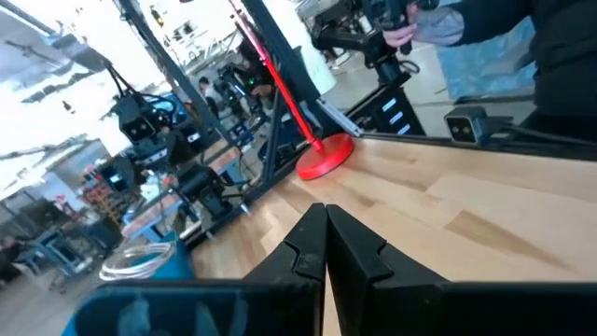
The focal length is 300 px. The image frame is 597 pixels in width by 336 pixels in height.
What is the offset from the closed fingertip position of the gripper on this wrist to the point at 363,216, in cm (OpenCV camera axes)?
(7.8, 4.5, 31.6)

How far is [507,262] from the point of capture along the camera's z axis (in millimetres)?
251

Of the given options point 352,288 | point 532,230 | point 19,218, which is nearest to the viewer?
point 352,288

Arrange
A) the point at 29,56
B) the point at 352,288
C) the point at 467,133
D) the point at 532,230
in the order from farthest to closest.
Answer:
the point at 29,56 → the point at 467,133 → the point at 532,230 → the point at 352,288

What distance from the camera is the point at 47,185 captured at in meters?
3.893

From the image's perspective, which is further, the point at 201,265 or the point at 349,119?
the point at 349,119

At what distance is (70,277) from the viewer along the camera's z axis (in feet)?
14.213

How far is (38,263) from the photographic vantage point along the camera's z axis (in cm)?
415.4

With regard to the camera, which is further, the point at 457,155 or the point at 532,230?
the point at 457,155

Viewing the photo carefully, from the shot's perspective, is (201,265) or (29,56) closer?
(201,265)

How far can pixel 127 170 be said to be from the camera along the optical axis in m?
0.513

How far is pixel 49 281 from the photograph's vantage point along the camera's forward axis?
4370mm

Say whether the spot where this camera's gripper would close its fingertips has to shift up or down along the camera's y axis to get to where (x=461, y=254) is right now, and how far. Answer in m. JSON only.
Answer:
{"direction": "down", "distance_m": 0.060}

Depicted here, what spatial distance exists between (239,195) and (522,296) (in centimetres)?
74.5

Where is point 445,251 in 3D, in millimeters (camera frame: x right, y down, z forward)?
(143, 80, 296)

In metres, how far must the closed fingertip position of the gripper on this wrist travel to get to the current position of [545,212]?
0.264

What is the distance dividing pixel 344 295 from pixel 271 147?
70.3 centimetres

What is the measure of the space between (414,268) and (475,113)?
0.385 m

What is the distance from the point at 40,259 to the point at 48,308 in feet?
2.453

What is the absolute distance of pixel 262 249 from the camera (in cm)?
51.4

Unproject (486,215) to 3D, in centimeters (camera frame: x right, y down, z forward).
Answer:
(18.8, 4.5, 30.2)

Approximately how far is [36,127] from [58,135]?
23.6cm

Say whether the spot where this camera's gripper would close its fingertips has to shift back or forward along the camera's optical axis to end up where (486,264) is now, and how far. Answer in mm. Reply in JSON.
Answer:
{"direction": "forward", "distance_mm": 151}

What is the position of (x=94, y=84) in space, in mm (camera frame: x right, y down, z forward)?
(-2524, -1056, 3663)

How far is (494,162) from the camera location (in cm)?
35.7

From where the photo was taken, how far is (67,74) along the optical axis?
3.585 meters

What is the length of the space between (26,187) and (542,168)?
5.170 meters
